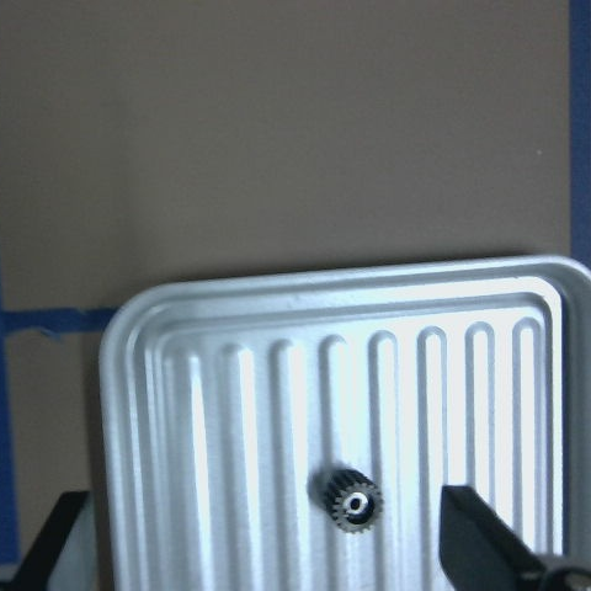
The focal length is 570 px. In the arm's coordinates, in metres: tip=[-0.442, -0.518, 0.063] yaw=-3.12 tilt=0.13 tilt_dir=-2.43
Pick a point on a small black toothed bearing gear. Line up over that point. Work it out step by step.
Small black toothed bearing gear: pixel (353, 498)
Spot straight below the gripper: (234, 437)
Offset right in the image ≈ 0.046 m
Offset up in the image ≈ -0.025 m
Image right, in the arm's axes = (cos(yaw), sin(yaw)) = (cos(-3.12), sin(-3.12)) = (-1.000, -0.022)
Image up, in the arm's axes = (-sin(yaw), cos(yaw)) = (0.022, -1.000)
Move = offset right × image right + offset up × image up = 0.046 × (-1.000, -0.022) + (-0.025) × (0.022, -1.000) = (-0.047, 0.024) m
New position = tip + move = (-0.442, -0.518) + (-0.047, 0.024) = (-0.489, -0.494) m
Length of the move = √((-0.047)² + 0.024²) = 0.053 m
Lined up to begin with (within 0.02 m)? 0.053 ≥ 0.02, so no
